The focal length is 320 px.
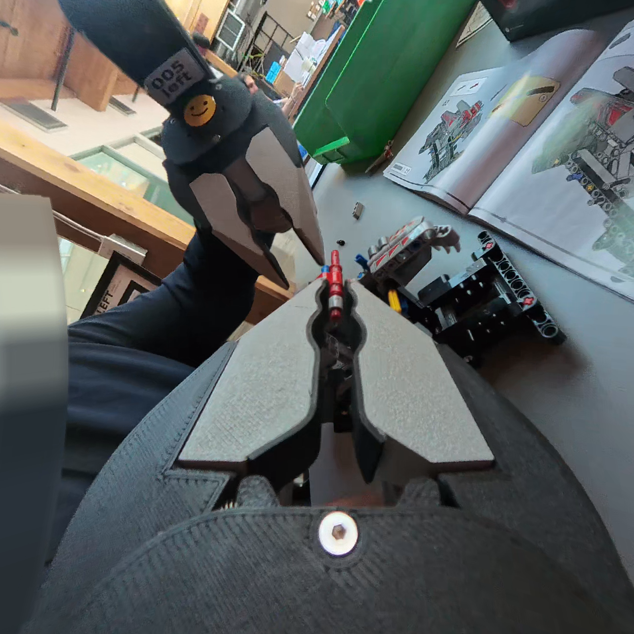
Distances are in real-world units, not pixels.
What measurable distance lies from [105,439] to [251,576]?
330mm

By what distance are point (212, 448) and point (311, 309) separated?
5.6 cm

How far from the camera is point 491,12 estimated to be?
10.69 inches

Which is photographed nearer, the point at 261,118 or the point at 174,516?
the point at 174,516

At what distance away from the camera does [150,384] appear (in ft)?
1.239

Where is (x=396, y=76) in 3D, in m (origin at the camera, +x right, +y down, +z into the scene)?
(0.102, -0.307, 0.399)

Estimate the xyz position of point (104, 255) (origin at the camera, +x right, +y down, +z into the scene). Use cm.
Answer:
(-64.4, -18.8, 102.2)

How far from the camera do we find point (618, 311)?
0.419 feet

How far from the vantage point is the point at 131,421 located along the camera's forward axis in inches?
12.92

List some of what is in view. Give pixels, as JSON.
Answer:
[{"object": "red axle", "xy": [335, 282]}]

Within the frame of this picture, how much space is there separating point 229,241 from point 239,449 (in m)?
0.166

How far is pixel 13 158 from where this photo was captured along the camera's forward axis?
0.909m

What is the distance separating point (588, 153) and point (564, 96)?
0.070 m

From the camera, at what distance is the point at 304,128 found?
22.37 inches

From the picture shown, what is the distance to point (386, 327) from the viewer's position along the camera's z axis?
0.334ft

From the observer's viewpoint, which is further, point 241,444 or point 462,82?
point 462,82

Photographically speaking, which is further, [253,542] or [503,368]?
[503,368]

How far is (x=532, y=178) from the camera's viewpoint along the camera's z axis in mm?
180
